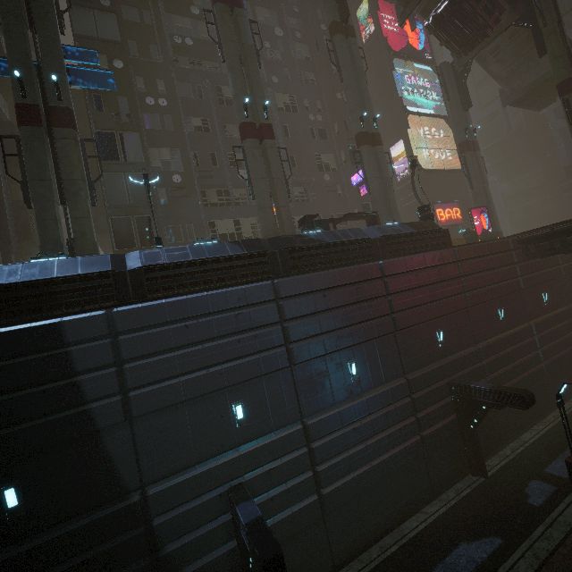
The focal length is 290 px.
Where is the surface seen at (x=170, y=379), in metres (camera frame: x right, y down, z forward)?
(-4.07, 3.28, 10.05)

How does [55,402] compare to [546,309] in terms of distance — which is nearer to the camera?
[55,402]

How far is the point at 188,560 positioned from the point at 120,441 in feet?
14.8

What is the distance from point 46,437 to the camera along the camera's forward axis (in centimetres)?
832

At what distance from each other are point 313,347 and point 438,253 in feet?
32.2

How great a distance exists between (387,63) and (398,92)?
3565 millimetres

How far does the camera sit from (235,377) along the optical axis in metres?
10.8

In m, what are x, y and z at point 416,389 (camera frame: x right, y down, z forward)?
(6.58, 5.19, 14.38)

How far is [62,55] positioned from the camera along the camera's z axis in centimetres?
1402

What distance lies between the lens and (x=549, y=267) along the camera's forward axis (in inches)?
846

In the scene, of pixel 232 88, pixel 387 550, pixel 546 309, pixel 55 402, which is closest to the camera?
pixel 55 402

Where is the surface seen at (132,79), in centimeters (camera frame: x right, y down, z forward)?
(-1146, -1541, 2139)

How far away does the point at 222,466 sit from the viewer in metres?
10.1

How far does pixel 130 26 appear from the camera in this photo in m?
22.3

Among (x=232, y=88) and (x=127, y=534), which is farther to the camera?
(x=232, y=88)

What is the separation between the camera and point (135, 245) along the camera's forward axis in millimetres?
19031

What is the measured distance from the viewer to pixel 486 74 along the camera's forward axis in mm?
50906

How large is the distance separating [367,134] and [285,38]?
53.2 ft

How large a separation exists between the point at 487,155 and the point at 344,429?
58.8 m

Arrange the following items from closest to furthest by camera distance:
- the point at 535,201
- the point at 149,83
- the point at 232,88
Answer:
the point at 232,88
the point at 149,83
the point at 535,201

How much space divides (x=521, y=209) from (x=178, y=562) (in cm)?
6367

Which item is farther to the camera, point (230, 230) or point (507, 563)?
point (230, 230)

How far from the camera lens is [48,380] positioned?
28.1 feet
